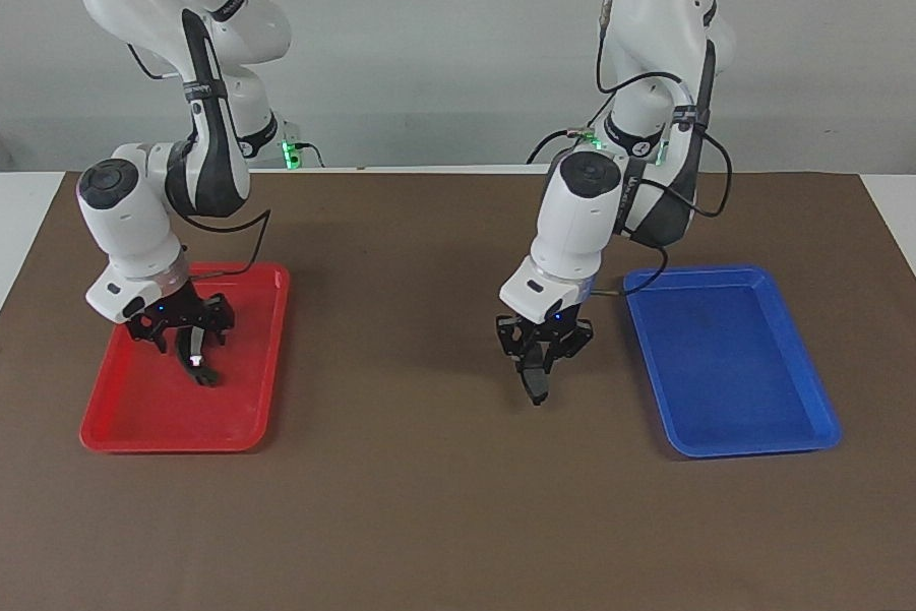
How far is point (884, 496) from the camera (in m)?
0.885
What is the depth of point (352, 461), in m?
0.902
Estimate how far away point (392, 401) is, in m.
0.959
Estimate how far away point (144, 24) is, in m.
0.747
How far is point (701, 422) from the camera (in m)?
0.944
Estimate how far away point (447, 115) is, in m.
1.914
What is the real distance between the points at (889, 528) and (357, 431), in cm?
75.5
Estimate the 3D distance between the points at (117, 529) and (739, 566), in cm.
83.3
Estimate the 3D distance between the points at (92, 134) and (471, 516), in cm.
171.1
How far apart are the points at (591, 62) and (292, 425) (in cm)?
136.0
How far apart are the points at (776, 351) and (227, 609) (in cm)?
89.9
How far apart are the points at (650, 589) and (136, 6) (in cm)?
96.0
